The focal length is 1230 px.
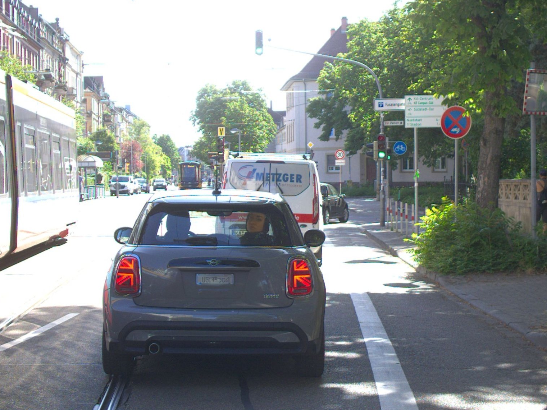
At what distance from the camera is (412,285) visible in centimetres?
1904

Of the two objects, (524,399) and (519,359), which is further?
(519,359)

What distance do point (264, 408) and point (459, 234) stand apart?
43.5 ft

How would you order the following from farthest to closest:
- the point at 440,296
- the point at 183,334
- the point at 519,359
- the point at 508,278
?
the point at 508,278 → the point at 440,296 → the point at 519,359 → the point at 183,334

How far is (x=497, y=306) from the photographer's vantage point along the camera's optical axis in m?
15.9

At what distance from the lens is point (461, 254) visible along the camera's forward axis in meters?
20.3

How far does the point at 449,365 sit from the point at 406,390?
153 cm

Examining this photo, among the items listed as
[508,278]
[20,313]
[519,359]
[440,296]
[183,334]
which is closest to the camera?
[183,334]

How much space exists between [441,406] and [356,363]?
6.72 feet

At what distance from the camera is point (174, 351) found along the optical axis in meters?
8.88

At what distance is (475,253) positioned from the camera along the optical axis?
2015 cm

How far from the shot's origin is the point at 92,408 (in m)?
8.29

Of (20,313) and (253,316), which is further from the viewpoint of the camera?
(20,313)

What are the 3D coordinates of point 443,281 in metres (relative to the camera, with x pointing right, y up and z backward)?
(2.78, -1.24, -20.12)

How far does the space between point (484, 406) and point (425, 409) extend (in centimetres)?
50

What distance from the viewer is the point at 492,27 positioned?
20.3 m

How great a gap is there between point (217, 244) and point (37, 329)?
4070mm

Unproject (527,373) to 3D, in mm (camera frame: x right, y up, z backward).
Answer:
(2145, -1411, -10429)

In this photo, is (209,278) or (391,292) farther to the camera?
(391,292)

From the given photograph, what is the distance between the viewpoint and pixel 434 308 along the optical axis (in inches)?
613

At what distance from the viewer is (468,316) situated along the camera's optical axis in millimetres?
14728

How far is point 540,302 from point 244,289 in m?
7.96

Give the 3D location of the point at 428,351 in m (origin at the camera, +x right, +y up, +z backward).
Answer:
(1.44, -1.36, -11.51)
